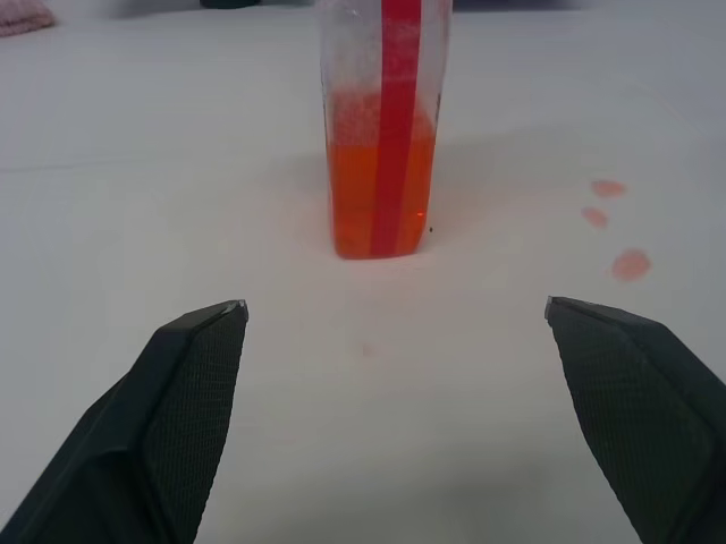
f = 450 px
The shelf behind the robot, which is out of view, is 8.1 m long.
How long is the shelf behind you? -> The shelf behind me is 8.1 m long.
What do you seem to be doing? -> Reaching to grasp the container of orange liquid
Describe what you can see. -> Two dark gripper fingers are open above a white surface with a few reddish spots, and beyond them stands a clear container with a red stripe, partly filled with orange liquid.
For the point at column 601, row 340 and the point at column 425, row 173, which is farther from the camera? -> The point at column 425, row 173.
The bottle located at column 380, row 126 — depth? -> Approximately 0.168 m.
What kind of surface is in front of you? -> A plain white tabletop
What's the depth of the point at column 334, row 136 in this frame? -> Approximately 0.171 m.
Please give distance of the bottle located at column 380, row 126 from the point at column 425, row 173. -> Approximately 0.030 m.
